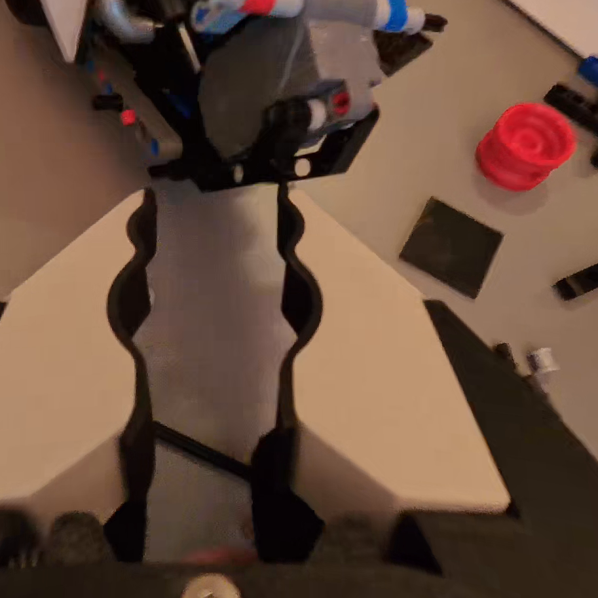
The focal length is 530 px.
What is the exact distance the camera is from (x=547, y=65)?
268mm

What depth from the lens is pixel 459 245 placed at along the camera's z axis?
0.724 ft

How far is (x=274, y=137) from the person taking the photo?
0.13 metres

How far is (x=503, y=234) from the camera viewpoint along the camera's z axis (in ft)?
0.74

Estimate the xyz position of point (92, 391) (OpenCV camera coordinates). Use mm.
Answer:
(-30, 13, 74)

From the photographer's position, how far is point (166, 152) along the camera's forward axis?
0.15m

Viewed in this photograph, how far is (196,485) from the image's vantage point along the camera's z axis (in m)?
0.17

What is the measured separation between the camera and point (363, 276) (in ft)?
0.33

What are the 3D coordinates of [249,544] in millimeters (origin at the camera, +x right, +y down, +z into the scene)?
(-18, 74, 172)

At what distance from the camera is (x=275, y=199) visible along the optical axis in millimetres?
214

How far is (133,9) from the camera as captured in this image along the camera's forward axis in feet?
0.43
